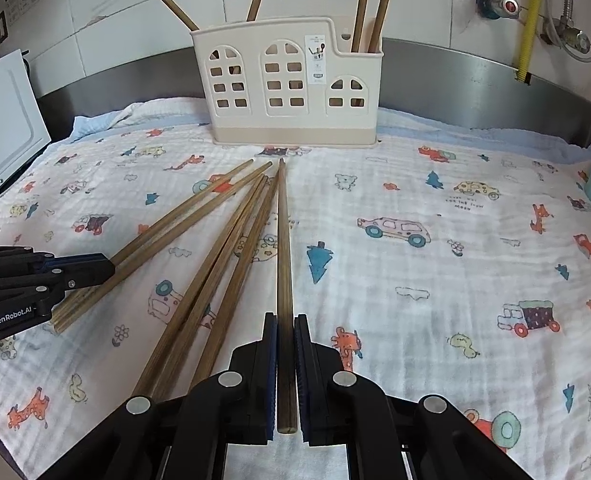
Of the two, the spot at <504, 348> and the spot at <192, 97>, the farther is the spot at <192, 97>.
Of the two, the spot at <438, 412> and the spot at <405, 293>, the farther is the spot at <405, 293>.
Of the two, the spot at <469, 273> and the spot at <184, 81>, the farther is the spot at <184, 81>.
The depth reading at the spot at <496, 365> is 0.130 m.
